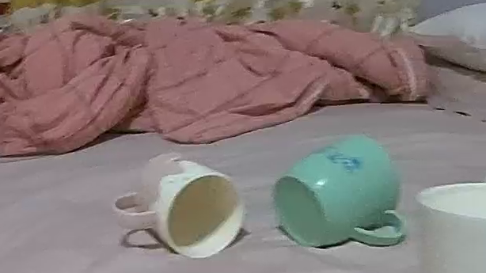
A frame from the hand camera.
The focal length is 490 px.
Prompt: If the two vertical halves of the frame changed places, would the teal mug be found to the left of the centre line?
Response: yes

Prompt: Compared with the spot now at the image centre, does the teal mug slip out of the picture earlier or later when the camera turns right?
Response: later

